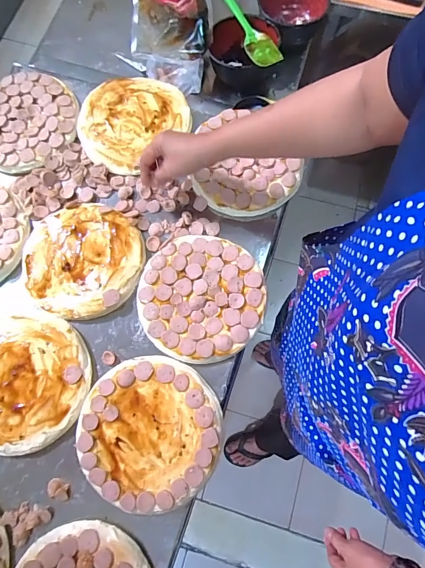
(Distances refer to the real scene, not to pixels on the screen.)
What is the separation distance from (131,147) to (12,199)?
0.745 ft

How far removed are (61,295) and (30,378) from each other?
13.3cm

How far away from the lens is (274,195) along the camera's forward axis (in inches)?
22.95

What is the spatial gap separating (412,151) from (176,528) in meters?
0.536

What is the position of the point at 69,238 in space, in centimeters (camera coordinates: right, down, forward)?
(-23.9, -7.6, 58.2)

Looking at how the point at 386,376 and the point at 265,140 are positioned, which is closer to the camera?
the point at 386,376

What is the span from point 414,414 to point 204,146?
415mm

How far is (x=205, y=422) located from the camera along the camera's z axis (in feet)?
1.609

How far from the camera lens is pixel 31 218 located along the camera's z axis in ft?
1.992

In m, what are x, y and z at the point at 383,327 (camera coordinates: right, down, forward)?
(0.087, 0.022, 0.178)

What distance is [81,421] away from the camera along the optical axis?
19.78 inches

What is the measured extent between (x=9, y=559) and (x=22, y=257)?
1.428 feet

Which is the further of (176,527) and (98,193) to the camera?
(98,193)

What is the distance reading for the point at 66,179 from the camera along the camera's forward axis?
629 millimetres

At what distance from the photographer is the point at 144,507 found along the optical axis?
473 mm

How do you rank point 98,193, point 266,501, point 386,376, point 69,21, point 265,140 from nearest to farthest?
point 386,376, point 265,140, point 98,193, point 69,21, point 266,501

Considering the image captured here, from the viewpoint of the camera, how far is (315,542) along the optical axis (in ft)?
3.800

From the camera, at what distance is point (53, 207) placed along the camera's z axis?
0.615 m

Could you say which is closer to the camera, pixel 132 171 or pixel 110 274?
pixel 110 274

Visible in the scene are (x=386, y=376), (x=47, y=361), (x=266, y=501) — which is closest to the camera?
(x=386, y=376)

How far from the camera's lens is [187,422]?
49.8 cm

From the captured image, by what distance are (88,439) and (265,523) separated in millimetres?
983

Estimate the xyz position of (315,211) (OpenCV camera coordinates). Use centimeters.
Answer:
(44.1, -30.7, 148.3)
